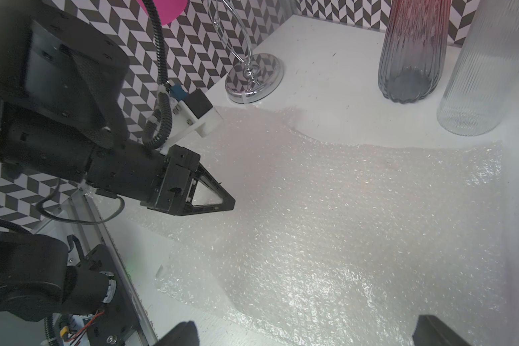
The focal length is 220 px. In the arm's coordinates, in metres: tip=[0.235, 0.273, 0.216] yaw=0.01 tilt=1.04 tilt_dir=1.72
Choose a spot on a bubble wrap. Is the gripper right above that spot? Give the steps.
Bubble wrap: pixel (356, 240)
Spot straight below the gripper: (326, 344)
Offset right in the picture ≈ 0.052 m
Offset up in the picture ≈ 0.111 m
Picture right, in the arm's axes = (cos(yaw), sin(yaw)) = (cos(0.01), sin(0.01)) = (1.000, 0.010)
Picture up, in the arm's axes = (-sin(yaw), cos(yaw)) = (-0.010, 1.000)
Move = offset right · picture right + offset up · picture up = 0.052 · (1.000, 0.010) + 0.111 · (-0.010, 1.000) = (0.051, 0.112) m
Target = tip + move = (0.235, 0.273) + (0.051, 0.112) = (0.286, 0.385) m
Length of the move = √(0.051² + 0.112²) = 0.123 m
Lined up (within 0.02 m)? 0.123 ≥ 0.02, so no
